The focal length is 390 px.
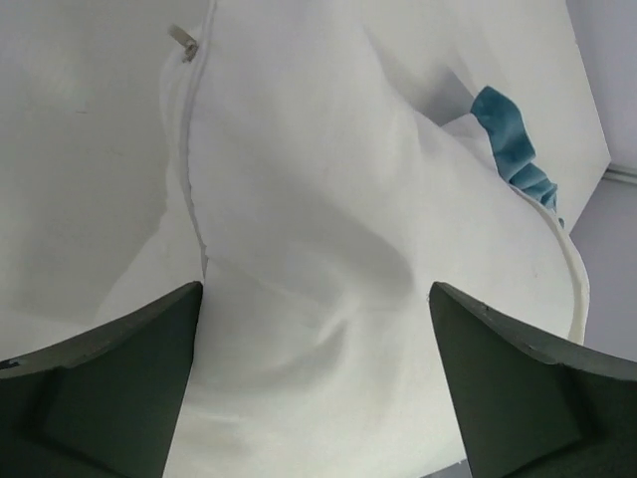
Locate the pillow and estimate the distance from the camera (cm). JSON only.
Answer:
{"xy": [298, 199], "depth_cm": 16.3}

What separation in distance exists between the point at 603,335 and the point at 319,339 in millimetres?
927

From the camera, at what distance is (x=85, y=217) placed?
26.6 centimetres

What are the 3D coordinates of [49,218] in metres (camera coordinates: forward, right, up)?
(0.253, -0.178, 0.017)

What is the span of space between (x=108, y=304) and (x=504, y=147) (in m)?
0.368

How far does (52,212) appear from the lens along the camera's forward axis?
9.96 inches

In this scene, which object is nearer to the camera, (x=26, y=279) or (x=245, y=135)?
(x=245, y=135)

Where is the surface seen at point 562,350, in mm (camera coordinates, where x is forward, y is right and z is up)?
(84, 53, -23)

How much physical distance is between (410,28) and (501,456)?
38.4 cm

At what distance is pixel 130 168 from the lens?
27.2 cm

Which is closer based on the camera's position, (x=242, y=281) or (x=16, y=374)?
(x=16, y=374)

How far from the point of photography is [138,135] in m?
0.268

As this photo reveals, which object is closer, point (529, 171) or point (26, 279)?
point (26, 279)

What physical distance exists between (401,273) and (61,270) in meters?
0.234

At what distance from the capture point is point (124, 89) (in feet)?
0.828

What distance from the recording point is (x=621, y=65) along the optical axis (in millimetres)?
598

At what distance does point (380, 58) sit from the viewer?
36.4 cm

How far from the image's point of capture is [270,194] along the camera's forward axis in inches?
6.16
